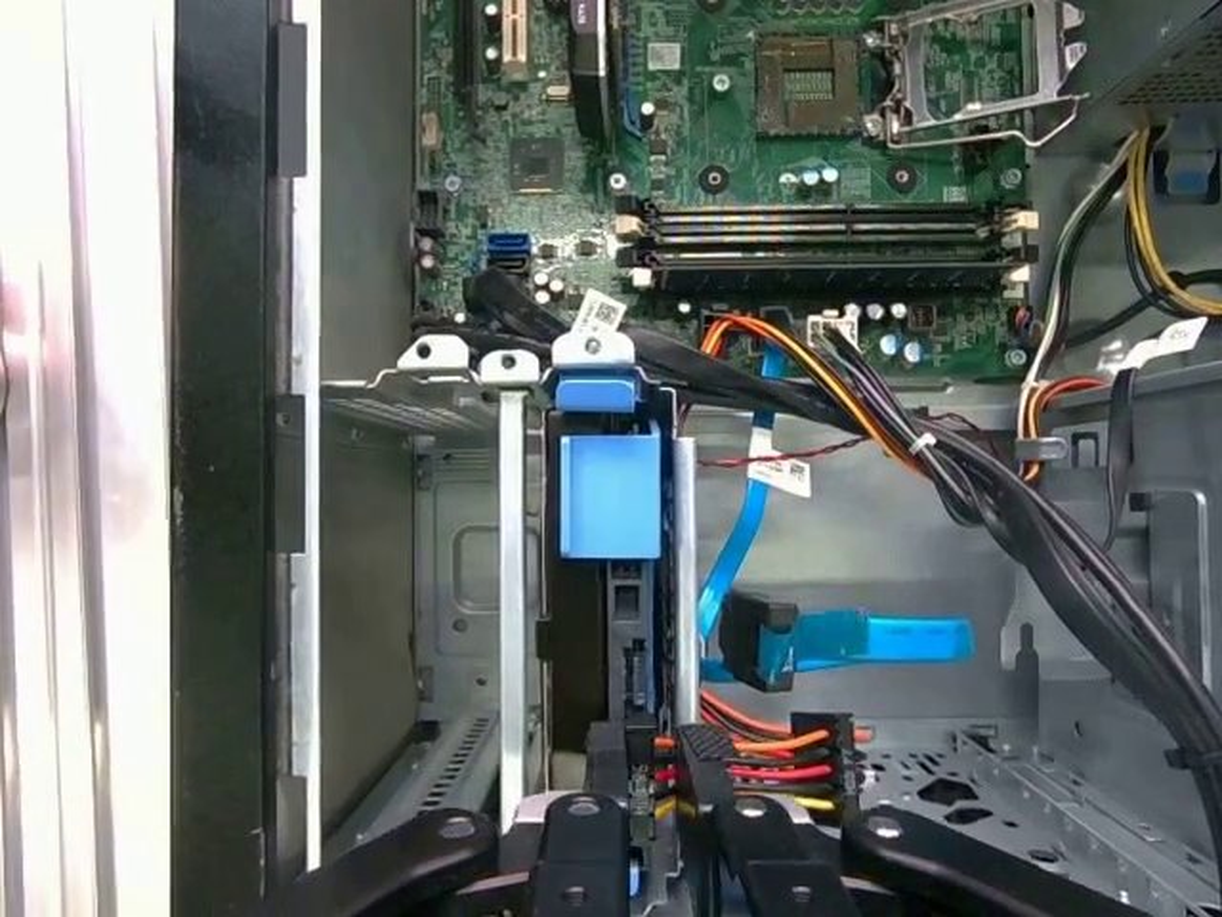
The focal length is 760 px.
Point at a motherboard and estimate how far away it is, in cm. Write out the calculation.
Position in the image: (680, 157)
Opposite edges: (420, 178), (1025, 193)
Apparent span = sqrt((1025 - 420)**2 + (193 - 178)**2) = 605 px
Actual span ~ 24.0 cm
Distance = focal length * actual span / apparent span = 760 * 24.0 / 605 = 30.1 cm
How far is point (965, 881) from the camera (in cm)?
9.8
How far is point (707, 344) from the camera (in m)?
0.262
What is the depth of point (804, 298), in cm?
29.1
